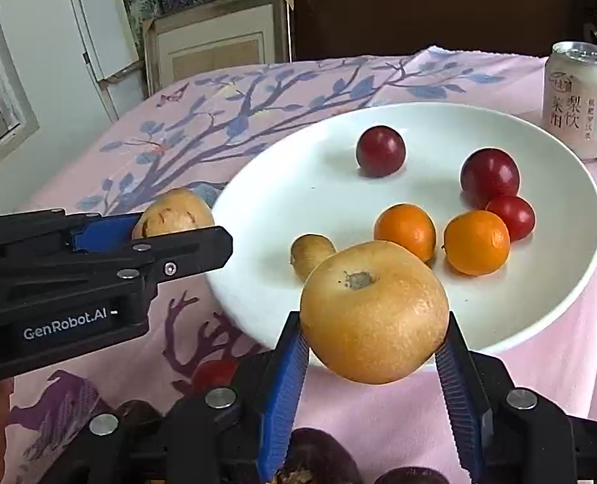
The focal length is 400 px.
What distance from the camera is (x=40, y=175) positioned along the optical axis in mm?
1184

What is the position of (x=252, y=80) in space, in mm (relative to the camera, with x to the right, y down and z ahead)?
(-74, -235, 559)

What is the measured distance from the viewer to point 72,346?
9.6cm

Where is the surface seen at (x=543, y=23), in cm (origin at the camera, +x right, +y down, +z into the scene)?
(60.5, -56.8, 77.8)

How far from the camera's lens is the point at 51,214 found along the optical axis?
17.0 centimetres

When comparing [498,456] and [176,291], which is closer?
[498,456]

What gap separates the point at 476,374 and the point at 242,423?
52 mm

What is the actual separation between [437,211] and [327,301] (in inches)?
7.19

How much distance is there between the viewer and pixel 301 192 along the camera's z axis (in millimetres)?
319

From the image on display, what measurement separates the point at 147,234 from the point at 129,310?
6.2 centimetres

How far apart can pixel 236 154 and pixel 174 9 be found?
4.431ft

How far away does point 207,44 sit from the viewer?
1.231 metres

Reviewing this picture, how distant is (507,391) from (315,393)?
138 millimetres

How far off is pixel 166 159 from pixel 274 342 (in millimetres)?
338

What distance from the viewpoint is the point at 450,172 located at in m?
0.291

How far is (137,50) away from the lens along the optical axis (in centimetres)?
139.7

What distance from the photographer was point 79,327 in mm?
98

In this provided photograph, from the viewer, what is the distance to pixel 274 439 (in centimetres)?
7.5

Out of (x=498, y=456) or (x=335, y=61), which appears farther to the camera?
(x=335, y=61)

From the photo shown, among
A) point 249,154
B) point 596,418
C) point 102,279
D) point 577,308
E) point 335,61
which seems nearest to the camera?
point 102,279

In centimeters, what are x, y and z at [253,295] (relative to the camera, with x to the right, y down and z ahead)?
(-2.7, 3.2, 23.7)

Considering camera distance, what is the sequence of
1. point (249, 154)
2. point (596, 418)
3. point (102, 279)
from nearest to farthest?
point (102, 279)
point (596, 418)
point (249, 154)
